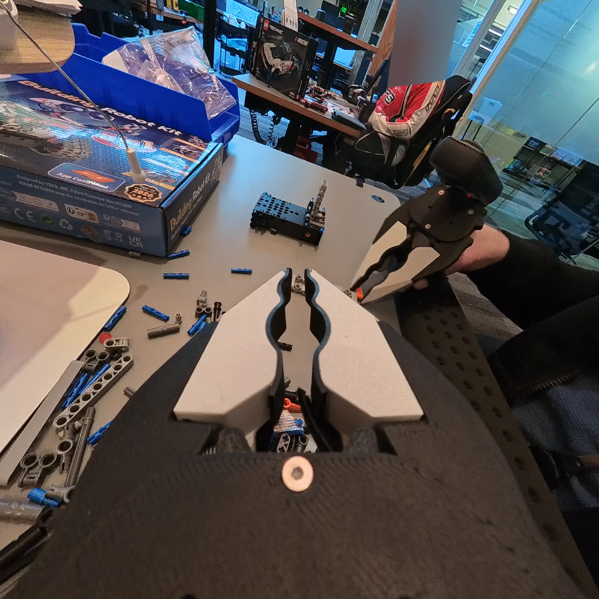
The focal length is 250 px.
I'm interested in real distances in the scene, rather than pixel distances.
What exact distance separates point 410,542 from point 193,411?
52 millimetres

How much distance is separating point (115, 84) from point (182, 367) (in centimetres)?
46.7

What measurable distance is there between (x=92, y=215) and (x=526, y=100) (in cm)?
370.0

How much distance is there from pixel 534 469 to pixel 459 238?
0.216 meters

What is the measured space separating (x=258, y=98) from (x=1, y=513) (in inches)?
72.98

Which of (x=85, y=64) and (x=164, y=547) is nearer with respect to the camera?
(x=164, y=547)

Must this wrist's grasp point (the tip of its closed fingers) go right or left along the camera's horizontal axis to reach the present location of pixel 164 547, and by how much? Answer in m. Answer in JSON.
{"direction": "left", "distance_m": 0.022}

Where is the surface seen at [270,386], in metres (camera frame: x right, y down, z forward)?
(-0.008, 0.024, 0.071)

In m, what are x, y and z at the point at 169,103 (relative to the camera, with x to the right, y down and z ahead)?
(-0.185, -0.280, 0.358)

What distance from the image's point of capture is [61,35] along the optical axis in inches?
5.94

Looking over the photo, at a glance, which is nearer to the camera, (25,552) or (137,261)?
(25,552)

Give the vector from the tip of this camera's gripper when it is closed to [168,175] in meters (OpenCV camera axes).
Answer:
(-0.145, -0.121, 0.125)

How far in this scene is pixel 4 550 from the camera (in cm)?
11.5

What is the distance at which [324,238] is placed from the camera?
406mm

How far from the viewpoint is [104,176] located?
0.238 metres

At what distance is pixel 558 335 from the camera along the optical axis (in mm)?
267

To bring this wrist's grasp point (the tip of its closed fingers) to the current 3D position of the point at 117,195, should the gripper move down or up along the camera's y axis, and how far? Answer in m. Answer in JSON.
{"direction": "up", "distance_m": 0.079}

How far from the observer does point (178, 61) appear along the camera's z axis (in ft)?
1.459

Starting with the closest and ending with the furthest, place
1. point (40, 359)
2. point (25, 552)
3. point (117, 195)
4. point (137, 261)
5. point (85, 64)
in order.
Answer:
point (25, 552), point (40, 359), point (117, 195), point (137, 261), point (85, 64)

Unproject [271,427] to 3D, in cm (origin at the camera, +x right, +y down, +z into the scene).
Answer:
(-2.1, 9.4, 18.4)

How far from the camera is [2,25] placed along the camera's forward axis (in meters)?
0.111

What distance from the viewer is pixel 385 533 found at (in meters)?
0.042

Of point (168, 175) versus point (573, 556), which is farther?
point (168, 175)

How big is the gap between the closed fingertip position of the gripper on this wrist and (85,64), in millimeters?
444

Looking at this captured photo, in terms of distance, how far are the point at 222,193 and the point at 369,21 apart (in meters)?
7.170

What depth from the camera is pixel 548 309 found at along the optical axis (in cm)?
34.4

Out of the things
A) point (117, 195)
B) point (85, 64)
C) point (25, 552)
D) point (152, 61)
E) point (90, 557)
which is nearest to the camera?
point (90, 557)
